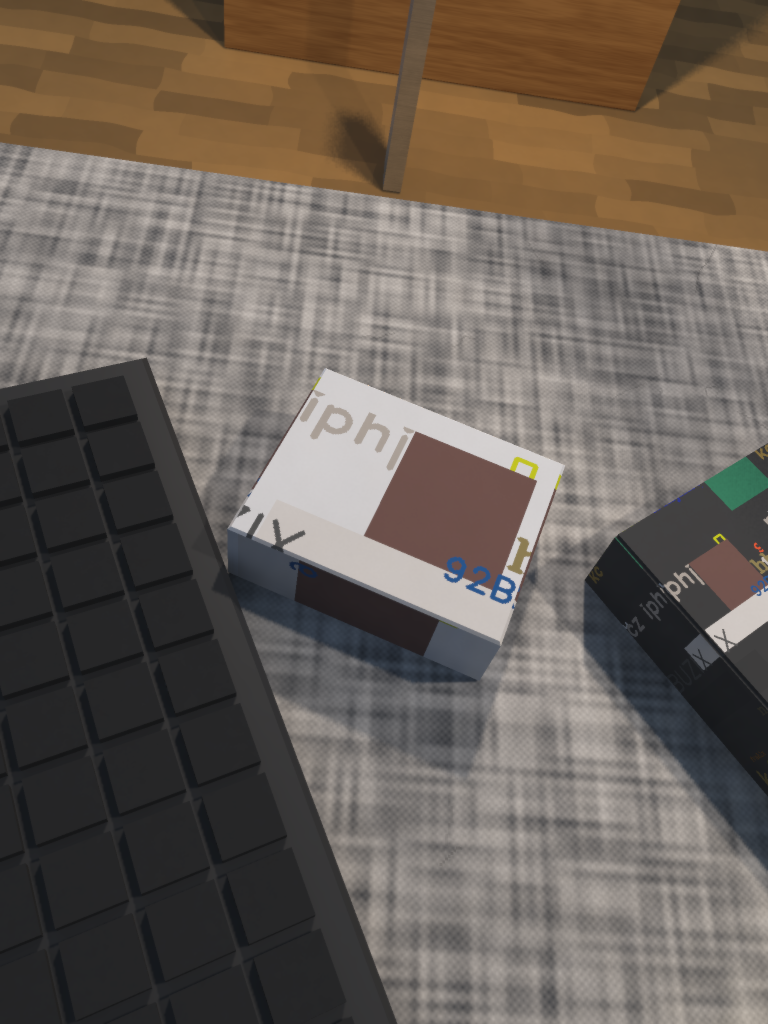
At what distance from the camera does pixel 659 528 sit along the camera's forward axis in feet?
0.86

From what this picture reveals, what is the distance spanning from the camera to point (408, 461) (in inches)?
10.38

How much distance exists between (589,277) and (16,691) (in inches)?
10.33

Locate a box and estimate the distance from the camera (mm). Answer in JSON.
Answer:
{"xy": [396, 522], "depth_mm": 252}

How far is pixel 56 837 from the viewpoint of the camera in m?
0.20

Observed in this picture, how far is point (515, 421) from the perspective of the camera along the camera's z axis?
1.026 feet

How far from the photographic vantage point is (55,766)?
8.50 inches

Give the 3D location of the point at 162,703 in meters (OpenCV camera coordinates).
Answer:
(-0.057, 0.049, 0.228)

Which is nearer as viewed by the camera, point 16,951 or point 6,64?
point 16,951

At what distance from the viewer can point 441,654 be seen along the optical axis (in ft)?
0.83

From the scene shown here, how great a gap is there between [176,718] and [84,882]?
0.04 metres

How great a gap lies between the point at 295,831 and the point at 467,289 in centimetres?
21.6

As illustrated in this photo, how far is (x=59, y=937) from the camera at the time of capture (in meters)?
0.20

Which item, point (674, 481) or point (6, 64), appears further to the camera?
point (6, 64)

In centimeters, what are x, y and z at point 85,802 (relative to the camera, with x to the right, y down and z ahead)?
(-7.1, 6.9, 21.0)

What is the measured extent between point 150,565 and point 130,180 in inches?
7.25

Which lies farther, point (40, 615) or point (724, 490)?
point (724, 490)

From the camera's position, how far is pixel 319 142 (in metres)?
1.53
